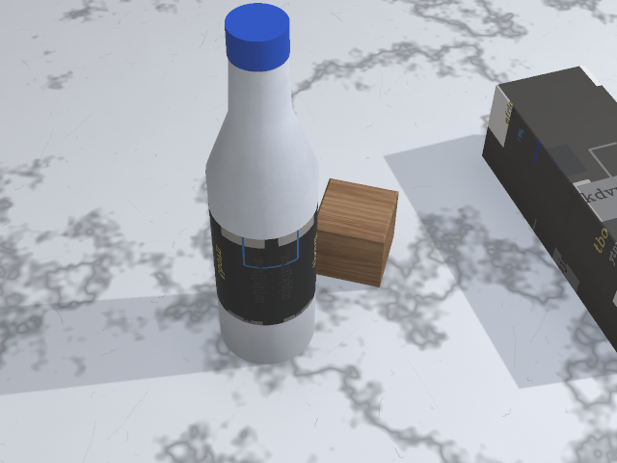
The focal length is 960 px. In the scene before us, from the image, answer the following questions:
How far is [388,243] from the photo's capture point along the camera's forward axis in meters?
0.634

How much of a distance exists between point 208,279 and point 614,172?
27.1 centimetres

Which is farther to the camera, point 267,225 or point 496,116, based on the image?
point 496,116

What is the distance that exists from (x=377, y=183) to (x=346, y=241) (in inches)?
4.08

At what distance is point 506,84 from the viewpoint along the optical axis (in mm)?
667

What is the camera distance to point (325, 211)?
0.613 m

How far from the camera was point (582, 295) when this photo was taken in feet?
2.039

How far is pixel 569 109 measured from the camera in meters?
0.649

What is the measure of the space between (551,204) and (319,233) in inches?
6.15

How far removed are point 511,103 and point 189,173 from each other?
0.235 meters

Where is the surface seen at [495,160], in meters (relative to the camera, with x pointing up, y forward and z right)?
(0.052, 0.698, 0.136)

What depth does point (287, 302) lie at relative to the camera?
55.0 centimetres

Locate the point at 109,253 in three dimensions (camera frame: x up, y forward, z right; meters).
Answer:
(-0.015, 0.650, -0.135)

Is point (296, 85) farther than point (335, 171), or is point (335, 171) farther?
point (296, 85)

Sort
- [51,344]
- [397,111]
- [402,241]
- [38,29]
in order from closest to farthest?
[51,344] < [402,241] < [397,111] < [38,29]

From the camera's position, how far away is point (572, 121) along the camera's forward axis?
2.104ft

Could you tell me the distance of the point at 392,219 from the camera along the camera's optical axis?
62.5cm
